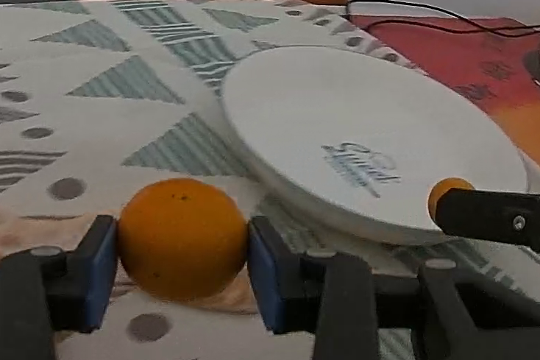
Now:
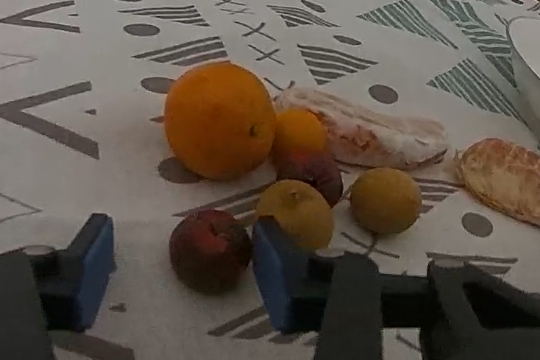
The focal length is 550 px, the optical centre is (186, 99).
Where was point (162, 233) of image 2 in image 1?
out of view
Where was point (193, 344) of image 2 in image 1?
out of view
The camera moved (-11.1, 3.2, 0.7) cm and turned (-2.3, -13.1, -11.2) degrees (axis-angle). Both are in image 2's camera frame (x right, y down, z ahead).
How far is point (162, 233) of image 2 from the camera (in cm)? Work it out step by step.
In image 1: out of view, so can't triangulate
Depth: about 17.8 cm
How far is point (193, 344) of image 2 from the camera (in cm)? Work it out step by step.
In image 1: out of view, so can't triangulate
Depth: about 14.5 cm
